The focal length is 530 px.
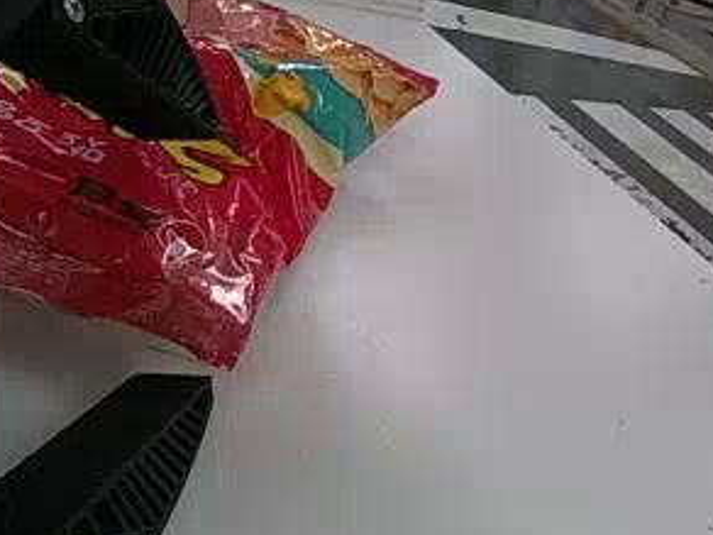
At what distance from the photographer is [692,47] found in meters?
5.377

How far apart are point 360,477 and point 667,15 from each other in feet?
25.036

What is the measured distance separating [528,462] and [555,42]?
4539 millimetres

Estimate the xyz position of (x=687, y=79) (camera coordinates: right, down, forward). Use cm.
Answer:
(319.9, -182.5, 479.7)

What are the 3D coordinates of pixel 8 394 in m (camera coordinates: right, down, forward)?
(-0.107, 0.040, 0.176)

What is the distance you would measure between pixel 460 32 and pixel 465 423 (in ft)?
11.812

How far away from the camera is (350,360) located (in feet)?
0.708

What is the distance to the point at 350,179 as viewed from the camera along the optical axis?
31.7cm

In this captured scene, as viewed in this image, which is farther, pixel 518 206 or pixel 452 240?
pixel 518 206

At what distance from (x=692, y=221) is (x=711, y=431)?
2543 millimetres

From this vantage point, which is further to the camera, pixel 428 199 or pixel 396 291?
pixel 428 199

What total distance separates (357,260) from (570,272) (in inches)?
5.36

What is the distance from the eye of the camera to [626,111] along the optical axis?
3.325 meters

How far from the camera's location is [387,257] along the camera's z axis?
0.272 m

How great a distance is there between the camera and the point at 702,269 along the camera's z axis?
361 mm

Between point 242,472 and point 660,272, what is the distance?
0.995 ft

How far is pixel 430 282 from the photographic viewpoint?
26.7 centimetres

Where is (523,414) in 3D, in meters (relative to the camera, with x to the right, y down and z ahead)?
(0.071, 0.062, 0.218)

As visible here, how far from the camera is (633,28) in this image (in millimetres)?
5759

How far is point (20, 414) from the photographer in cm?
17.2

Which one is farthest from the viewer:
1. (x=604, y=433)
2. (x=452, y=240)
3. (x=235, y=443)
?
(x=452, y=240)

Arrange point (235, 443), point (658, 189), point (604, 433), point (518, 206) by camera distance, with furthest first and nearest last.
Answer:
point (658, 189) → point (518, 206) → point (604, 433) → point (235, 443)

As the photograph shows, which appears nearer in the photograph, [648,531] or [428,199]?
[648,531]
